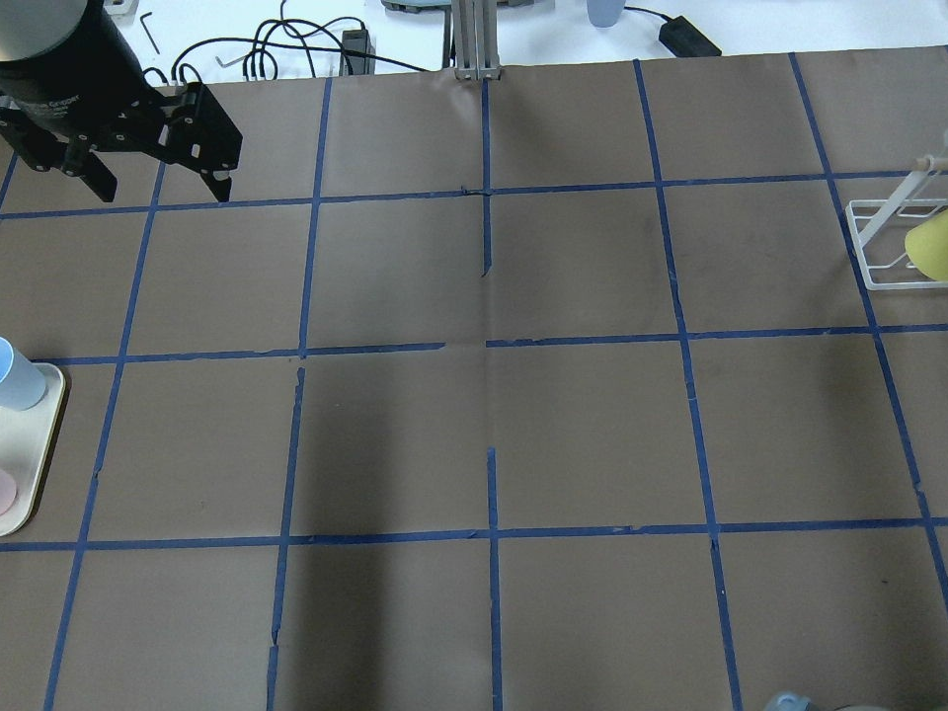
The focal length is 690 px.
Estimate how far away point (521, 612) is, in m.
0.75
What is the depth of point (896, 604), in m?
0.73
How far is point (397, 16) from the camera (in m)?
1.24
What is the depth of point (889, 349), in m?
0.85
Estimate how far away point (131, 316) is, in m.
0.93
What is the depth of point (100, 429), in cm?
86.7
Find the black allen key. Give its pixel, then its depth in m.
(142, 17), 1.291 m
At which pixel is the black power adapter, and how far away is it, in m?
(676, 34), 1.172 m
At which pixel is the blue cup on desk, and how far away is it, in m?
(601, 13), 1.184 m
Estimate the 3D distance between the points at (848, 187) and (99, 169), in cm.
91.1
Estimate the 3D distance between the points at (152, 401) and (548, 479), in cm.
50.6
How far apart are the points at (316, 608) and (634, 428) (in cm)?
42.0
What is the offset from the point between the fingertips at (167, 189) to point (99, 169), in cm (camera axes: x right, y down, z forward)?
-4.4, -1.1, -1.7
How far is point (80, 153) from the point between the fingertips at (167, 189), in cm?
7.5
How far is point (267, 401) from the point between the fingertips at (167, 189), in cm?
38.2
